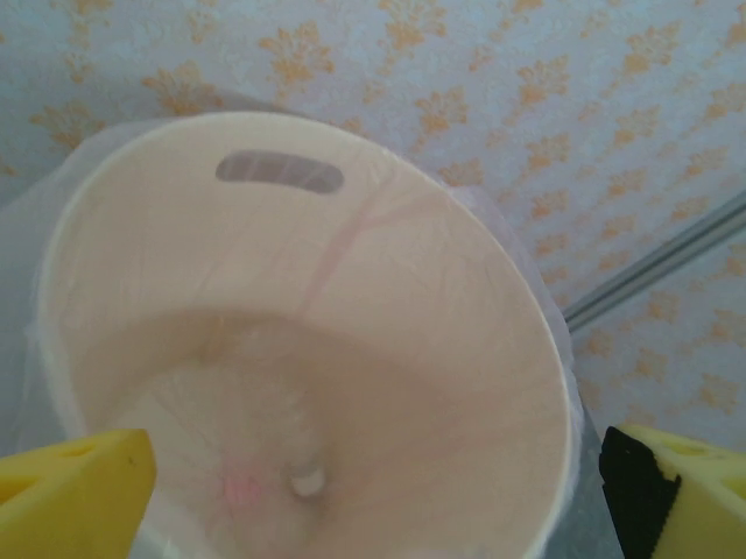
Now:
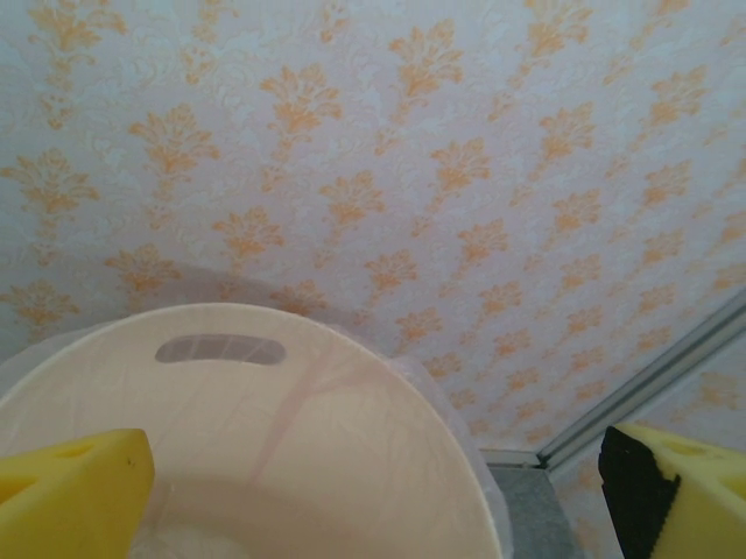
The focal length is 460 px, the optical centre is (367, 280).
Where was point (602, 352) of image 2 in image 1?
[634, 220]
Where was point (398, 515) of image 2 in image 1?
[448, 342]
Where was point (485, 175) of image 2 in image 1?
out of view
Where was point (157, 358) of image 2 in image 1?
[218, 173]
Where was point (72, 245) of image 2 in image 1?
[107, 58]
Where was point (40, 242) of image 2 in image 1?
[71, 52]
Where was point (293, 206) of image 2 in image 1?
[347, 23]
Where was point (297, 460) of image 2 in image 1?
[345, 296]
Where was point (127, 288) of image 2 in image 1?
[166, 115]
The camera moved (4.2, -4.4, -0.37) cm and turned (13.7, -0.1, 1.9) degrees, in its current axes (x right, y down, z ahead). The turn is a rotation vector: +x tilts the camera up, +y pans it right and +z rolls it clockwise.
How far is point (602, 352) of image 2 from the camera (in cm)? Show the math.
In image 1: (634, 220)
Lens distortion: small
Corrected for the turn = (634, 220) rotated by (-13.7, 0.1, -1.9) degrees = (634, 322)
Shift in x = 634 - 602 = 32 px
Pixels from centre = 634 - 367 = 267 px
Depth = (focal length * move right - pixels from centre * move ahead) / shift = (460 * 4.2 - 267 * (-0.37)) / 32 = (1932 - (-98.79)) / 32 = 2030.79 / 32 = 63.5 cm
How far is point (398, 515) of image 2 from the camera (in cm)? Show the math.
In image 1: (448, 342)
Lens distortion: small
Corrected for the turn = (448, 342) rotated by (-13.7, 0.1, -1.9) degrees = (458, 457)
Shift in x = 458 - 398 = 60 px
Pixels from centre = 458 - 367 = 91 px
Depth = (focal length * move right - pixels from centre * move ahead) / shift = (460 * 4.2 - 91 * (-0.37)) / 60 = (1932 - (-33.67)) / 60 = 1965.67 / 60 = 32.8 cm
